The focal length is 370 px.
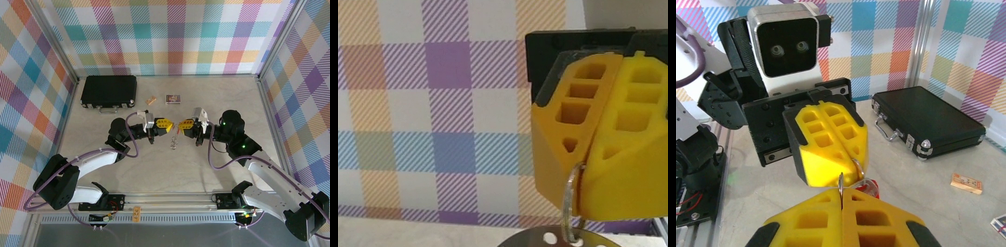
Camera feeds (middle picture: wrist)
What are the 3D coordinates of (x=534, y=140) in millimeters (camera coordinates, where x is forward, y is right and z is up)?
(126, 11, -6)

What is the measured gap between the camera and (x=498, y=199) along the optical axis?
755 mm

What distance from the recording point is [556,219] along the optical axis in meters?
0.744

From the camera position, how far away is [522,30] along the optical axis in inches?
26.57

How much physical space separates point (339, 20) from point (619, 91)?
0.726 m

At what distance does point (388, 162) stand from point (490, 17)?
1.210 ft

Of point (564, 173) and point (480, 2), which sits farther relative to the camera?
point (480, 2)

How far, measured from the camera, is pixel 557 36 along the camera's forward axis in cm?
16.9

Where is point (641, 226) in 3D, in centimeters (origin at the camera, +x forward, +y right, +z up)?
(70.7, 27.4, -20.3)

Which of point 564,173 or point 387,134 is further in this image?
point 387,134

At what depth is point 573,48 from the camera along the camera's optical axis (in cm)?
16.7

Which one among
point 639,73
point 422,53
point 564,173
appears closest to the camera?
point 564,173

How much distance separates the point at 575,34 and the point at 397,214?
736 mm

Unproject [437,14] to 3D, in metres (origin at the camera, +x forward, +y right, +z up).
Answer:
(0.693, -0.121, 0.202)

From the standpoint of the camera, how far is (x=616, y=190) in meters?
0.103

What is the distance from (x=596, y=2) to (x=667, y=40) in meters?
0.041

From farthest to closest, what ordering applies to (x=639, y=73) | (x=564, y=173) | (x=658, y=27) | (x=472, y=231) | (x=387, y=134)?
(x=387, y=134) > (x=472, y=231) > (x=658, y=27) > (x=639, y=73) > (x=564, y=173)

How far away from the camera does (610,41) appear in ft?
0.521

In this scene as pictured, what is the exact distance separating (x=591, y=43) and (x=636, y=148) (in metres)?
0.072

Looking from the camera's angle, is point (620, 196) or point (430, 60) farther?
point (430, 60)

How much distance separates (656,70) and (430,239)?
59.1 centimetres

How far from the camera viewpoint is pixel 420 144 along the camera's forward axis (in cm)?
75.8

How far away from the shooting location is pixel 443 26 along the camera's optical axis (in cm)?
69.7
